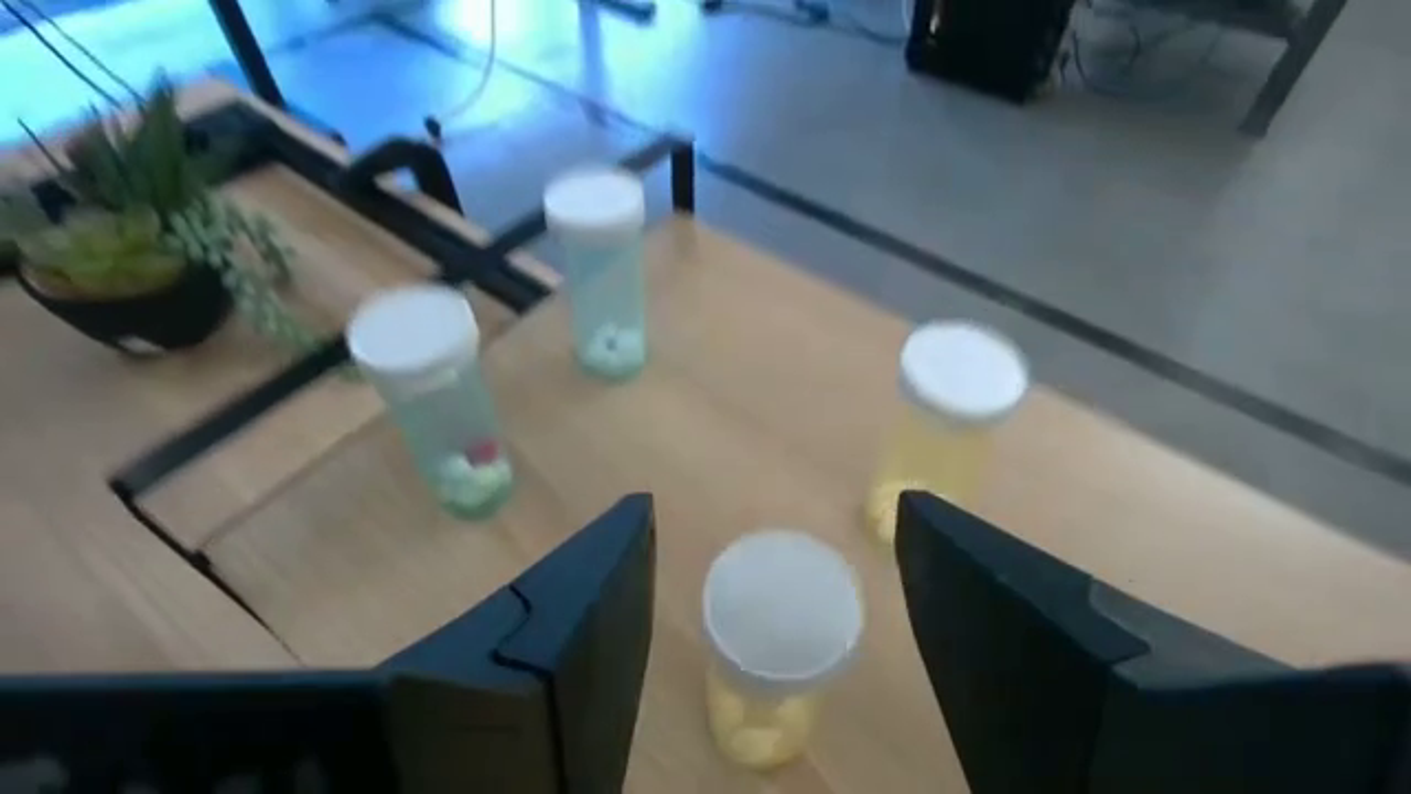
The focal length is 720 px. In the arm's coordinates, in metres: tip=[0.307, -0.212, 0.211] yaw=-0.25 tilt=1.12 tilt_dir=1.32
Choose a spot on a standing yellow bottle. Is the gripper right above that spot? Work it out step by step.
Standing yellow bottle: at (770, 640)
Going straight down, the gripper lands at: (783, 568)
Error right in the image ~ -0.003 m
Error up in the image ~ -0.012 m
Image right, in the arm's axes = (cos(yaw), sin(yaw)) = (cos(-0.25), sin(-0.25)) = (0.969, -0.247)
Image up, in the arm's axes = (-sin(yaw), cos(yaw)) = (0.247, 0.969)
Move = error right * image right + error up * image up = -0.003 * (0.969, -0.247) + (-0.012) * (0.247, 0.969) = (-0.006, -0.011) m
Goal = tip + move = (0.307, -0.212) + (-0.006, -0.011) = (0.301, -0.223) m
Distance to move = sqrt((-0.006)**2 + (-0.011)**2) = 0.013 m
Lined up (within 0.02 m)? 0.013 < 0.02, so yes
